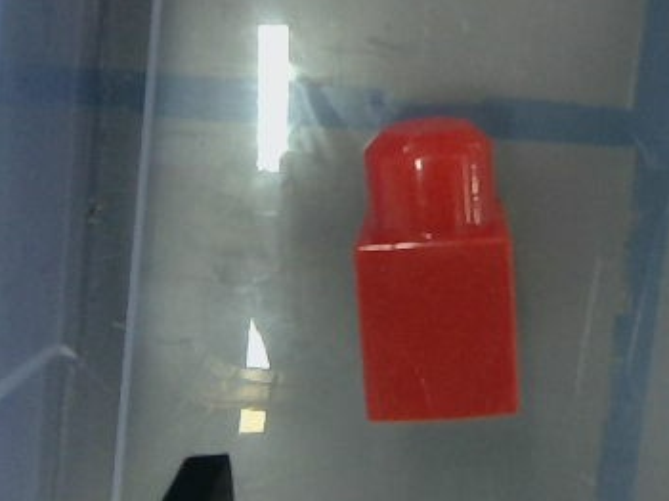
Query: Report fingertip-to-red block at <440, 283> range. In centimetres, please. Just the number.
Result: 3.5
